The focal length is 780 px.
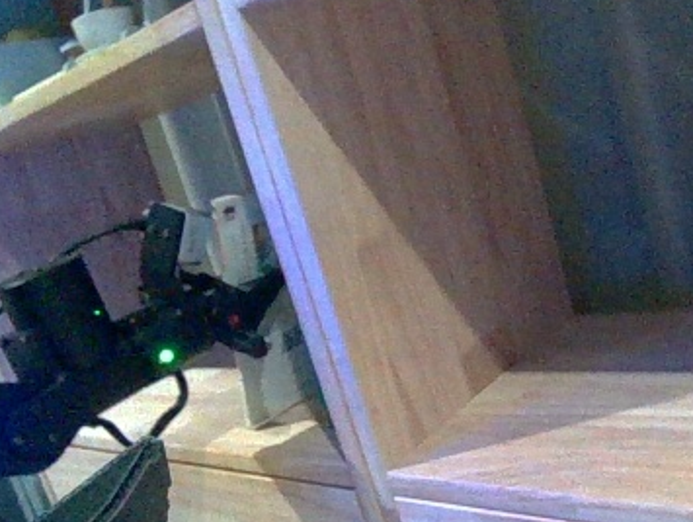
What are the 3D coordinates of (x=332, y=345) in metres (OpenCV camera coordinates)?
(-0.008, 0.057, 0.525)

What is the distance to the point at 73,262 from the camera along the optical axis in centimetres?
53.4

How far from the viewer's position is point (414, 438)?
55.9 cm

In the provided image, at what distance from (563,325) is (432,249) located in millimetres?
195

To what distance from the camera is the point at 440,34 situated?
62.2cm

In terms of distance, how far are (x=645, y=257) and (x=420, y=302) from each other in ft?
0.902

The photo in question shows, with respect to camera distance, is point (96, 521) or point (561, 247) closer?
point (96, 521)

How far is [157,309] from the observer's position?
1.884 ft

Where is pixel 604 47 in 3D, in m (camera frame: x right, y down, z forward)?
(0.233, -0.193, 0.691)

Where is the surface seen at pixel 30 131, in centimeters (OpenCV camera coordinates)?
(-31.1, -12.7, 80.2)

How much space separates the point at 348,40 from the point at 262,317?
22.1 cm

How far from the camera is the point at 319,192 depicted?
0.515 meters

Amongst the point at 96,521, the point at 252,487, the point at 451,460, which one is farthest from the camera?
the point at 252,487

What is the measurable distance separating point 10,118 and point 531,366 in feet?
1.647

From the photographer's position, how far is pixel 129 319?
567 millimetres

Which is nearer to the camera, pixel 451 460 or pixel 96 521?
pixel 96 521

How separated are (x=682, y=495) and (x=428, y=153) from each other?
0.314m

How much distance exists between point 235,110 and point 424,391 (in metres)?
0.240

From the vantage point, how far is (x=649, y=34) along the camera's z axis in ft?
2.164

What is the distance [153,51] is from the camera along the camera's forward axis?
55.6 centimetres

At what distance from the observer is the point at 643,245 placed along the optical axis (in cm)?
72.2

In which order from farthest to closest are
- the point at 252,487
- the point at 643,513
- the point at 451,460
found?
1. the point at 252,487
2. the point at 451,460
3. the point at 643,513

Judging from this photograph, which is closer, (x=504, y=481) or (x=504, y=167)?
(x=504, y=481)
